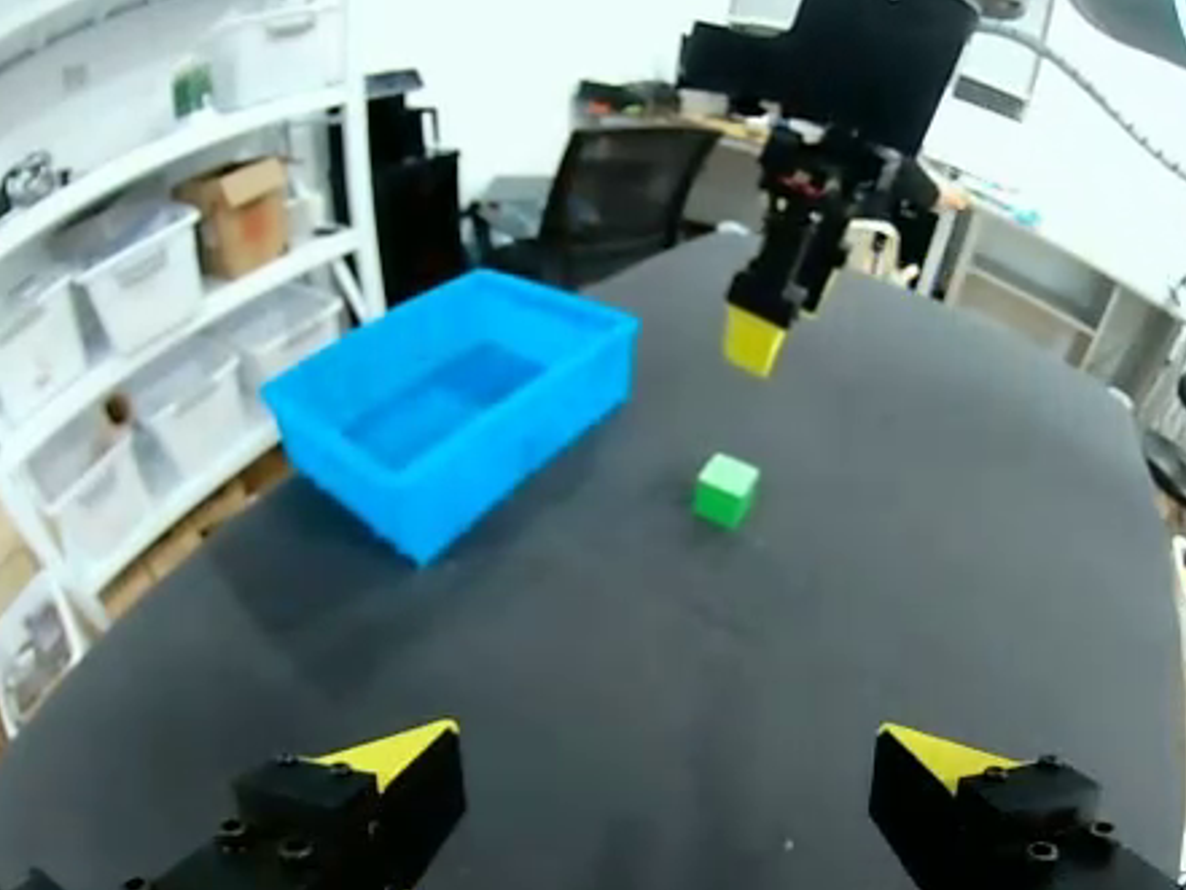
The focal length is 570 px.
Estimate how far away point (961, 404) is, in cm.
52.3
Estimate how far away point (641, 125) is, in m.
1.043
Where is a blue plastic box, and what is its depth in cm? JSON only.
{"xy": [458, 404], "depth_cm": 41.5}
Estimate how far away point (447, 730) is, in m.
0.111
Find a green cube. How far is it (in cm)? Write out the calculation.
Location: (724, 493)
Opposite edges: (710, 522), (738, 458)
Span in pixels = √((738 - 710)² + (522 - 458)²) = 70 px
Real span ≈ 4.4 cm
Distance from the camera = focal length × real span / span in pixels = 570 × 4.4 / 70 = 35.8 cm
